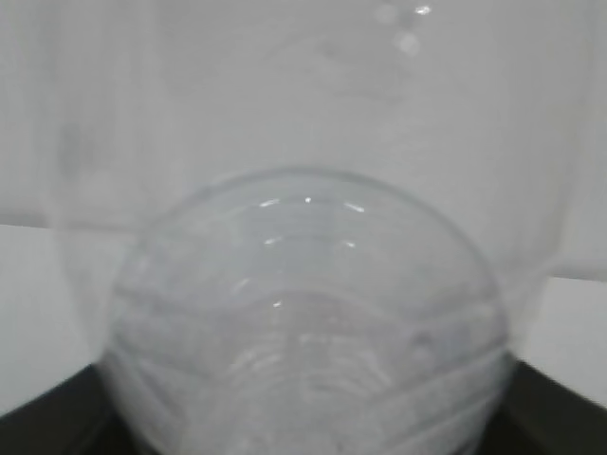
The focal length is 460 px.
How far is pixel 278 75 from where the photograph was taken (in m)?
0.314

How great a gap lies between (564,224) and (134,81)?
0.332 metres

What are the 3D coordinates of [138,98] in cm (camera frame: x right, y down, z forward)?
(-11.9, -8.1, 33.5)

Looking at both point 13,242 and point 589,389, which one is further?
point 13,242

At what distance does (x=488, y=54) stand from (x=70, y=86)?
0.938 ft

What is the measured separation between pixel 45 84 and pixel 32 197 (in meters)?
0.111

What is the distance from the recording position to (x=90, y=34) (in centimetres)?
31.3

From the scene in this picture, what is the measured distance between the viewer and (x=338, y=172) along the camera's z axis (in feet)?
1.157

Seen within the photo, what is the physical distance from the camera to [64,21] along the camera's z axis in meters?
0.310

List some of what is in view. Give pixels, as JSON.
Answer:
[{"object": "bottle", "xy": [303, 313]}]

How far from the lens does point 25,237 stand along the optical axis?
0.396m

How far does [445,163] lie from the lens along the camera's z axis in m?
0.337

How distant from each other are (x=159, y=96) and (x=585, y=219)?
1.064ft

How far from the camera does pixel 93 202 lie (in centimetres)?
39.4

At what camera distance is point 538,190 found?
1.115 feet

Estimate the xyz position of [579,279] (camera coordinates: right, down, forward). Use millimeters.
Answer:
(216, 54, 371)
